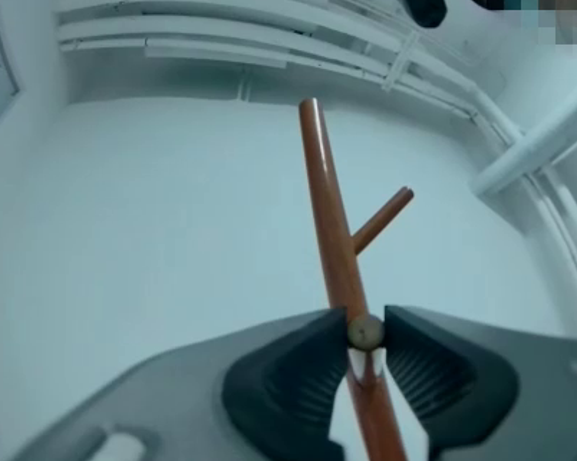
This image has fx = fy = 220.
[request] Quick check: how far is the spot at (247,313) from the spot at (243,82) in cm? Round it. Tell me briefly.
[reply] About 132 centimeters apart.
[request] How far away from the viewer does the spot at (243,82) sit in cm? Round it. Tell me briefly.
[reply] Close to 124 centimeters.
[request] How do the spot at (327,63) and the spot at (399,106) compare, which is closer to the camera? Answer in a sentence.
[reply] The spot at (327,63) is in front.
[request] Compared with the spot at (339,140), is the spot at (168,154) closer to the camera?
[reply] Yes.
[request] the spot at (313,33) or the spot at (247,313) nearer to camera
Answer in a sentence.
[reply] It's the spot at (247,313).
[request] Between the spot at (168,154) and the spot at (339,140), how far is it in cm? Round it. Answer in a sentence.
[reply] That's roughly 89 centimeters.
[request] Next, the distance between the spot at (313,33) and the spot at (327,63). Use cm. Round it. Tell me briefly.
[reply] Somewhere around 21 centimeters.
